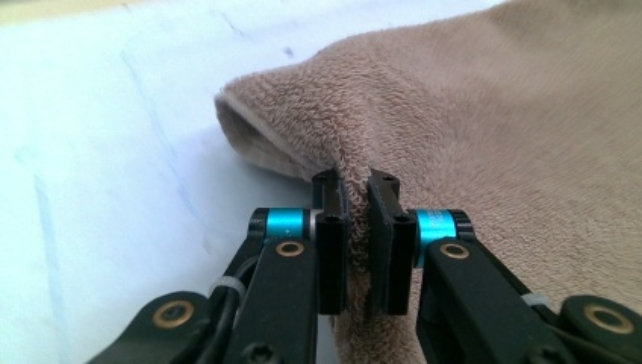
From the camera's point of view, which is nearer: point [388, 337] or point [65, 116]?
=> point [388, 337]
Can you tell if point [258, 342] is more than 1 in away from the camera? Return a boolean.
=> true
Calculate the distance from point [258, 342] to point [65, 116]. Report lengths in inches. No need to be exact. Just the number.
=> 7
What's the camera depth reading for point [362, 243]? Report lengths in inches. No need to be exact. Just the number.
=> 4
